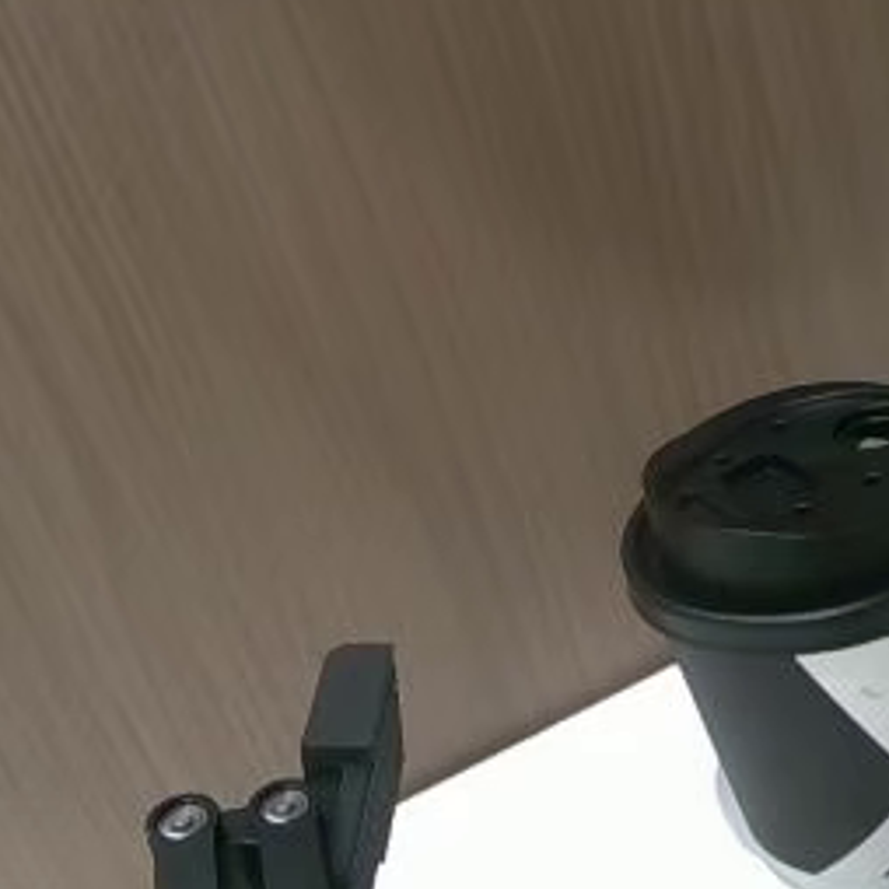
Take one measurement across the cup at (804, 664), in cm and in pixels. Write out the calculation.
True size ≈ 12.1 cm
Endpoints: (788, 880), (827, 381)
Apparent size = √((827 − 788)² + (880 − 381)²) = 501 px
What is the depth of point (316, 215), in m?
0.353
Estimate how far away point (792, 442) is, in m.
0.320
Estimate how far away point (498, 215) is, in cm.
37.4
